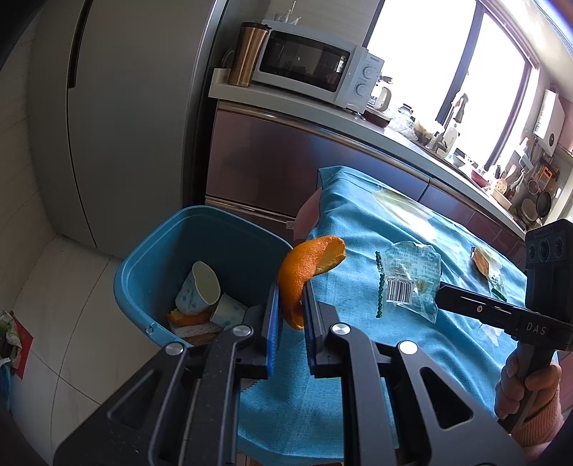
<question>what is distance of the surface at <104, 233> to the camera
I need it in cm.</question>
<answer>Approximately 68.8 centimeters.</answer>
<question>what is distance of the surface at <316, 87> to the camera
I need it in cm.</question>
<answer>Approximately 61.6 centimeters.</answer>
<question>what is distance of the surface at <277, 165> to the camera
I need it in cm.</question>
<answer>Approximately 62.8 centimeters.</answer>
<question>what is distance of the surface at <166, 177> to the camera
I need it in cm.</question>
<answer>Approximately 54.8 centimeters.</answer>
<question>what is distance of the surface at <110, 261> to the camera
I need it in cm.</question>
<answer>Approximately 80.4 centimeters.</answer>
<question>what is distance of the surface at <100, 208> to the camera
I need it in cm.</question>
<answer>Approximately 60.8 centimeters.</answer>
